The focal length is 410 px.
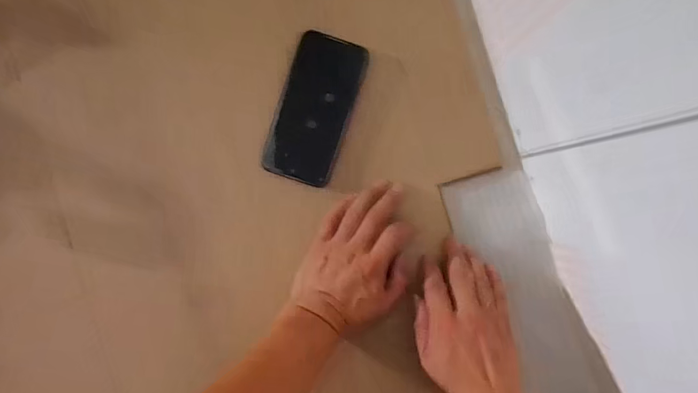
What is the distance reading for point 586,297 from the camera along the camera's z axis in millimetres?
414

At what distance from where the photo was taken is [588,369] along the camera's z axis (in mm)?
509

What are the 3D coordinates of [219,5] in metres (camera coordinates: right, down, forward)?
(-0.148, -0.219, 0.471)

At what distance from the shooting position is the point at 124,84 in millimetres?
449

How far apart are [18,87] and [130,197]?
0.168m

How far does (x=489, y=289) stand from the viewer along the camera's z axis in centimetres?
41.4

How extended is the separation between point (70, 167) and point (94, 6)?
178 mm

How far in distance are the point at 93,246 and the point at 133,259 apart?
0.047 metres

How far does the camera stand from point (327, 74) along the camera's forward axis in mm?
447

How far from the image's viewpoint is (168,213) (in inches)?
18.05

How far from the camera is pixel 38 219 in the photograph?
46.0 cm

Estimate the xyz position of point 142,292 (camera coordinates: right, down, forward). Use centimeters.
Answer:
(-23.1, 10.8, 46.0)

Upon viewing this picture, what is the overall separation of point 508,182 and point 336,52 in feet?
0.785

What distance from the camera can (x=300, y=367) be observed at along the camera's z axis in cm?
34.1

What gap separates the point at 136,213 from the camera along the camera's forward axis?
1.505 ft

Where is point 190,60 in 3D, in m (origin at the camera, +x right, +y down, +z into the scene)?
(-0.180, -0.155, 0.466)

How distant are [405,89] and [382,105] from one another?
0.030 metres

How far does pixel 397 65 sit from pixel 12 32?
1.377ft
